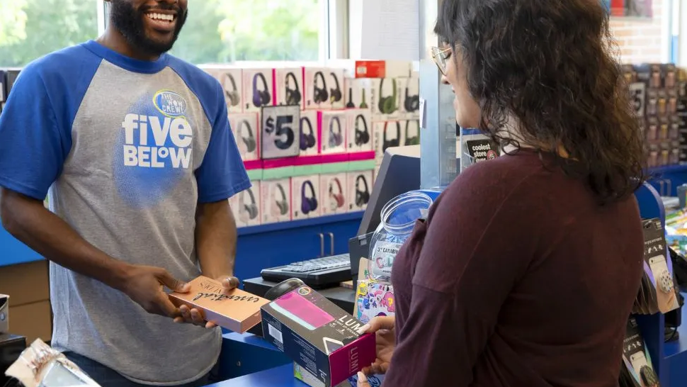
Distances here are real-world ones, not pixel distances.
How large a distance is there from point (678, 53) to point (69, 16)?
19.7ft

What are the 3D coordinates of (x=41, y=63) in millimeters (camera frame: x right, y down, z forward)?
(-729, -314, 2190)

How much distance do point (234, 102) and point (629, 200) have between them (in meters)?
3.65

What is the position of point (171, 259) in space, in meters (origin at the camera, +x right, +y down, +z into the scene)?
(-0.44, 0.17, 2.33)

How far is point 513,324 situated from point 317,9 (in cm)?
531

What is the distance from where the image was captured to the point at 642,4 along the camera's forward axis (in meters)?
7.16

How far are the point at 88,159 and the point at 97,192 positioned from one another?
8 centimetres

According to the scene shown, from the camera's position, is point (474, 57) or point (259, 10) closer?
point (474, 57)

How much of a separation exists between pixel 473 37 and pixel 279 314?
0.81 metres

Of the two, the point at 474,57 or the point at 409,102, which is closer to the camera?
the point at 474,57

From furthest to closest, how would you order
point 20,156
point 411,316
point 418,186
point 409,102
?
1. point 409,102
2. point 418,186
3. point 20,156
4. point 411,316

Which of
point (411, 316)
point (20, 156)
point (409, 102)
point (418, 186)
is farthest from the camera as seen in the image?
point (409, 102)

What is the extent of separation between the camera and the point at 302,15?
629cm

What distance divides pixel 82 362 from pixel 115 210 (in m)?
0.38

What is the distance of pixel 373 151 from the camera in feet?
18.4

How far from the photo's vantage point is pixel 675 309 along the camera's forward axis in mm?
2500

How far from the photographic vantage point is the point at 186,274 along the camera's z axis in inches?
94.3

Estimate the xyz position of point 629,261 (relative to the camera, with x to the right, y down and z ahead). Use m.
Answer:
(0.45, 0.11, 1.41)

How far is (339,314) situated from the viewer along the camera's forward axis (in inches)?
75.7

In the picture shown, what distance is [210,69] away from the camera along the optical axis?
4.86 meters

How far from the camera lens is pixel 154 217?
7.52ft

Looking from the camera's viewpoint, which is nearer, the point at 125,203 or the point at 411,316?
the point at 411,316

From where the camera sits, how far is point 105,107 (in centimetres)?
222
